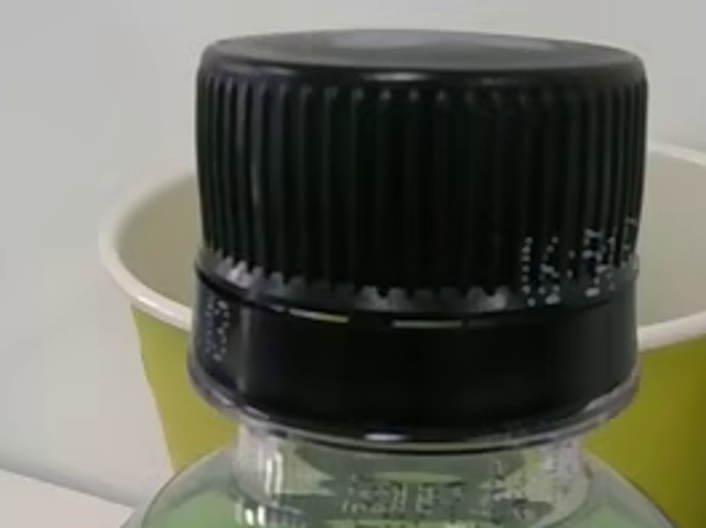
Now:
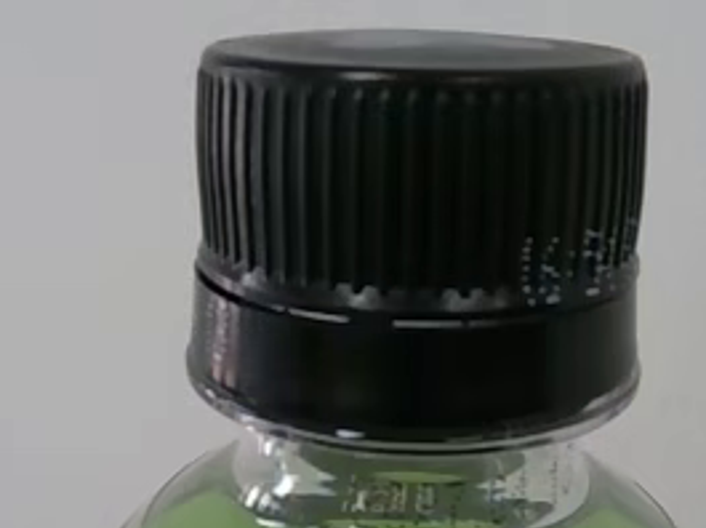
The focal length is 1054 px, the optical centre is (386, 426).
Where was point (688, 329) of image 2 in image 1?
out of view
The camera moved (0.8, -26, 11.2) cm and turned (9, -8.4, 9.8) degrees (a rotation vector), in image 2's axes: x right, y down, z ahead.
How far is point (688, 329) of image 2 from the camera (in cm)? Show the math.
In image 1: out of view, so can't triangulate
Depth by eye ≈ 20.4 cm
